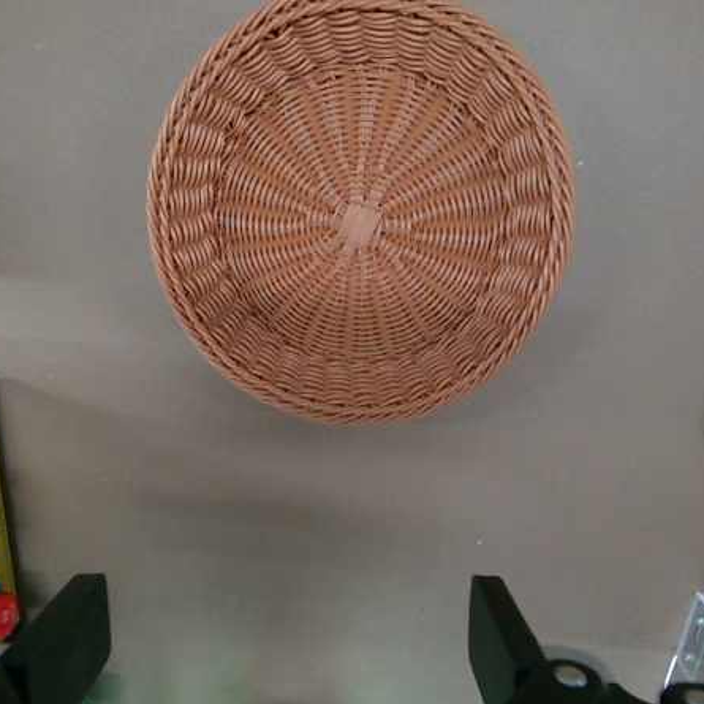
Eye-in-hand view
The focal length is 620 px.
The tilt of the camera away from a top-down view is 16 degrees.
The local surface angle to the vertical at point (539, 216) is 34 degrees.
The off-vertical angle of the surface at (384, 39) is 41 degrees.
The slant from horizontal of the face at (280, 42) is 58 degrees.
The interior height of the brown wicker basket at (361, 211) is 5.1 centimeters.
